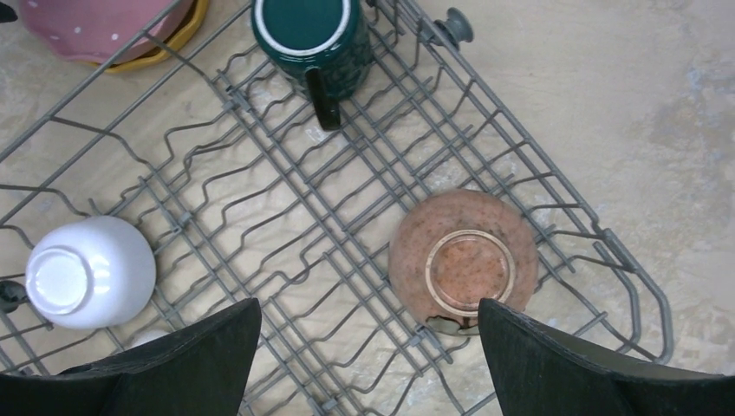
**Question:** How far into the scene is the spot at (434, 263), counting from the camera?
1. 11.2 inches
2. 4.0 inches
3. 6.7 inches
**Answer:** 1

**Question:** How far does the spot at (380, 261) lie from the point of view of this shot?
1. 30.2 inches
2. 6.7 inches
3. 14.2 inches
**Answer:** 3

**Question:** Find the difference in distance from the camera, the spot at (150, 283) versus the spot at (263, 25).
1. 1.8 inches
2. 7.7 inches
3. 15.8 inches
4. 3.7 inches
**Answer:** 4

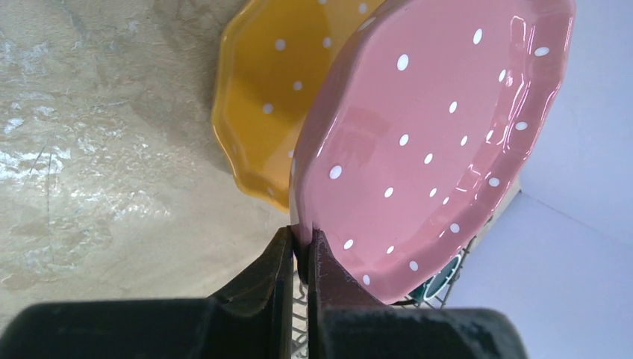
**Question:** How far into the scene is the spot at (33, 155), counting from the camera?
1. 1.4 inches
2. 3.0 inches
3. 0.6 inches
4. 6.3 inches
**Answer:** 4

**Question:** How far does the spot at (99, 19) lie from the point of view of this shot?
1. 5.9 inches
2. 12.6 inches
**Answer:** 1

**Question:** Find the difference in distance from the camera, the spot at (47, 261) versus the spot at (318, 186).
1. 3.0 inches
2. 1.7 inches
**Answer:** 2

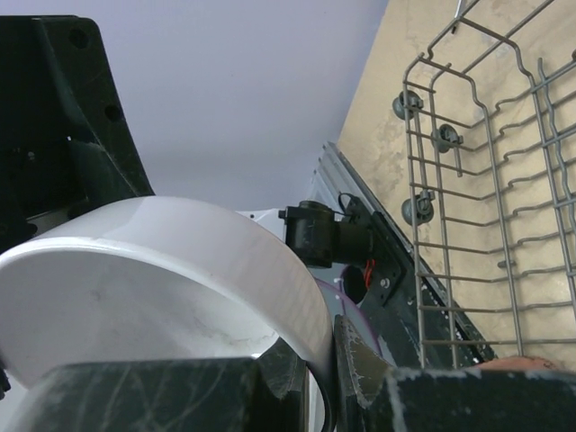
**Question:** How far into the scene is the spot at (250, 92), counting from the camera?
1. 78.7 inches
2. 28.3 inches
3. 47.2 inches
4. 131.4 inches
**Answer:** 2

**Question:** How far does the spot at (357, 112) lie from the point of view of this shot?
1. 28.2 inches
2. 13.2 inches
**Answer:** 1

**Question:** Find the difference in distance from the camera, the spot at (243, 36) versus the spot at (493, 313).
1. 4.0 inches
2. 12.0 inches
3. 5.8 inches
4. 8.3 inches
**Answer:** 2

